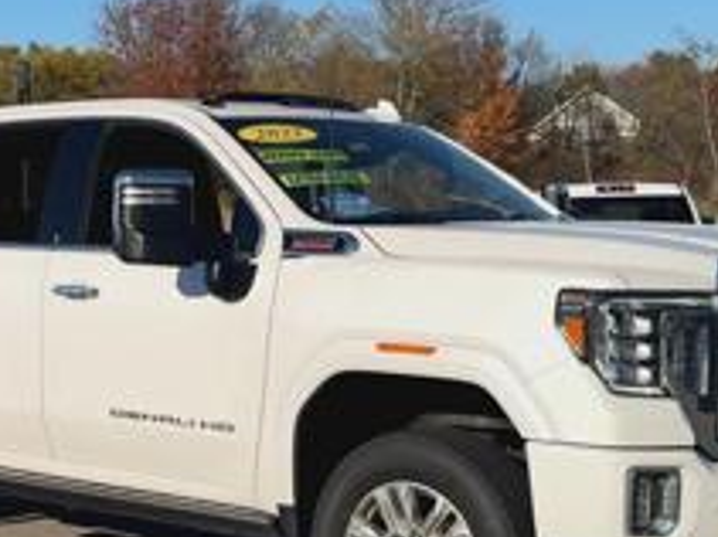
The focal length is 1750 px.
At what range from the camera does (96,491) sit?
654 cm

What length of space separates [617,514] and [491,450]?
538 millimetres

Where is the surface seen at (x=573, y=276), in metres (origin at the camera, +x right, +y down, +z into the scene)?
(0.63, 0.03, 5.25)

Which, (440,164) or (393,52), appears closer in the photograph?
(440,164)

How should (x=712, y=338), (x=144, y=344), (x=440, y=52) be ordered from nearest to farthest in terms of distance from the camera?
(x=712, y=338) → (x=144, y=344) → (x=440, y=52)

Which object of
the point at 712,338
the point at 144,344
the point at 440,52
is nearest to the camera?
the point at 712,338

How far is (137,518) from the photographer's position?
21.2 feet

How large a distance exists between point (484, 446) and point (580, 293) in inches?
25.3

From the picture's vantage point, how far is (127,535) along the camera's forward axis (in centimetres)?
808

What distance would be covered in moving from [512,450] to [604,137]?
189 ft

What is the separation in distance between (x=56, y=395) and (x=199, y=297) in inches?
32.7

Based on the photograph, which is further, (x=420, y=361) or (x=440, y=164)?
(x=440, y=164)

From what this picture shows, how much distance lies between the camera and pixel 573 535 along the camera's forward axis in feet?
17.1

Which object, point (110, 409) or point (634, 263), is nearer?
point (634, 263)

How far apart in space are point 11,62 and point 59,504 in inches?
2938

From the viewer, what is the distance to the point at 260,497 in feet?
19.7

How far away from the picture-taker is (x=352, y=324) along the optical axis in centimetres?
568

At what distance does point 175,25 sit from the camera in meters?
47.4

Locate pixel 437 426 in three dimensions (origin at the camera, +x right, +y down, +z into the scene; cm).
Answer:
(26, 52, 574)

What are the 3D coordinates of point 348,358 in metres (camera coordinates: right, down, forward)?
(-0.03, 0.29, 5.68)

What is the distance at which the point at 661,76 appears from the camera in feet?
223

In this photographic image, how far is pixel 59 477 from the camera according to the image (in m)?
6.67

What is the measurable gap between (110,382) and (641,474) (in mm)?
2136
